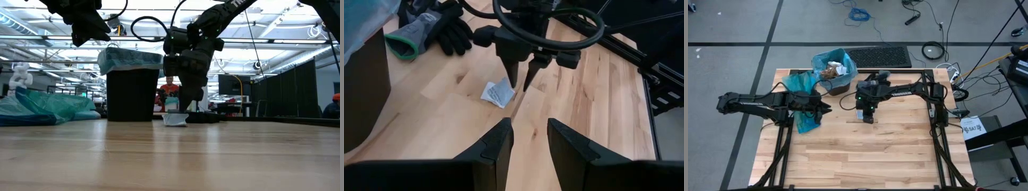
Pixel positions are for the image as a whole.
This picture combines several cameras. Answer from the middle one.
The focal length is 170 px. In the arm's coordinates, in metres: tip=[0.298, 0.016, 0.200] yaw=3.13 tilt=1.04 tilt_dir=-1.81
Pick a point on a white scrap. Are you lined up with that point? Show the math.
White scrap: at (498, 93)
Going straight down, the gripper lands at: (475, 185)
Gap right in the picture: about 0.021 m
Gap up in the picture: about 0.173 m
Picture right, in the arm's axes = (cos(yaw), sin(yaw)) = (cos(3.13), sin(3.13)) = (-1.000, 0.012)
Picture up, in the arm's axes = (-sin(yaw), cos(yaw)) = (-0.012, -1.000)
Move = gap right * picture right + gap up * picture up = 0.021 * (-1.000, 0.012) + 0.173 * (-0.012, -1.000) = (-0.023, -0.173) m
Target = tip + move = (0.298, 0.016) + (-0.023, -0.173) = (0.275, -0.157) m
Distance to move = sqrt((-0.023)^2 + (-0.173)^2) = 0.175 m
Lined up (within 0.02 m)? 0.175 >= 0.02, so no
